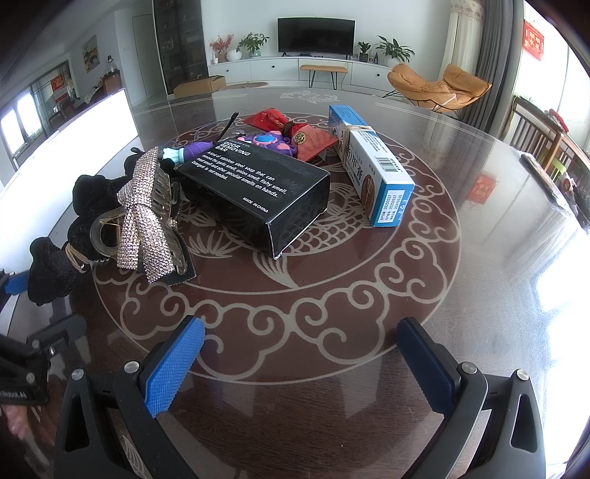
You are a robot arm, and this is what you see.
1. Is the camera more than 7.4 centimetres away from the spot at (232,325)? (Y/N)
Y
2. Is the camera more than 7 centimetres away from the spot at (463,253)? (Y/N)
Y
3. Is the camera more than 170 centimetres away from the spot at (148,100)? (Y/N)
Y
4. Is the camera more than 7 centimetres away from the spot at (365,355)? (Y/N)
Y
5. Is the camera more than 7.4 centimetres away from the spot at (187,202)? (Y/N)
Y
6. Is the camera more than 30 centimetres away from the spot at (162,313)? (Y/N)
N
